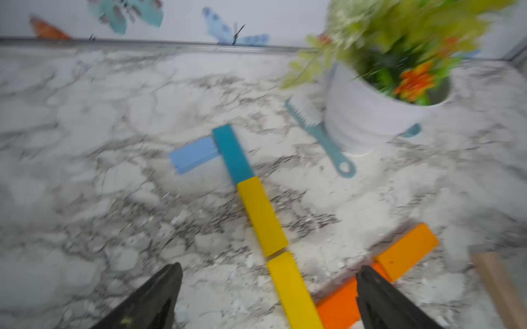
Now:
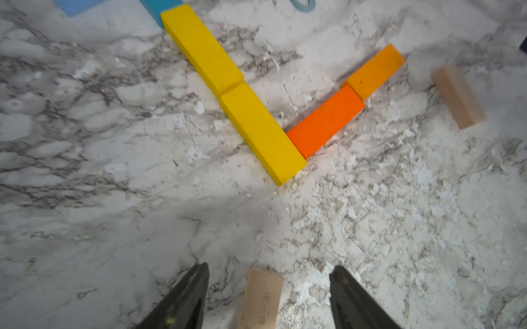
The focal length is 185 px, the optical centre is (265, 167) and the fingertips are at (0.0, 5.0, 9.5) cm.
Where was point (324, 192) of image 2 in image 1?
out of view
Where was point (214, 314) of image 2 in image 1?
out of view
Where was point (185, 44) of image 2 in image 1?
[249, 209]
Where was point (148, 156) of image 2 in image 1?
[203, 302]
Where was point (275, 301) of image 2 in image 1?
out of view
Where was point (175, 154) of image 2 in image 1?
[223, 304]
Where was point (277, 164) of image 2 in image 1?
out of view
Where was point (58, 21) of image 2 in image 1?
[172, 177]
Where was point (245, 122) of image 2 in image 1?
[283, 290]
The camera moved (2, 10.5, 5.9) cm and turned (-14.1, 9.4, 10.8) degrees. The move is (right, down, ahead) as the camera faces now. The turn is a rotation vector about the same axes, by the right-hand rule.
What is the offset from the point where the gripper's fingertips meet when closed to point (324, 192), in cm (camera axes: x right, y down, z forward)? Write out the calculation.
Same point in image 1: out of view, so can't triangulate
Depth by eye ≈ 17.3 cm
Right of the camera = (x - centre x) · depth / focal length = (324 - 265) · 17.3 / 185 = 5.5 cm
Down from the camera = (y - centre y) · depth / focal length = (192 - 167) · 17.3 / 185 = 2.3 cm
Offset = (right, down, depth) - fingertips = (5.5, 2.3, 17.3) - (0.0, 5.0, 9.5) = (5.5, -2.7, 7.8) cm
Would closing now pinch that exact spot? no
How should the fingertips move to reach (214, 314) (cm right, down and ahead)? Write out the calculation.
Same point in image 1: out of view, so can't triangulate
Depth by eye ≈ 13.5 cm
Right of the camera ≈ -3.8 cm
Down from the camera ≈ 10.1 cm
Offset = (right, down, depth) - fingertips = (-3.8, 10.1, 13.5) - (0.0, 5.0, 9.5) = (-3.8, 5.1, 4.0) cm
Would closing now pinch that exact spot? no
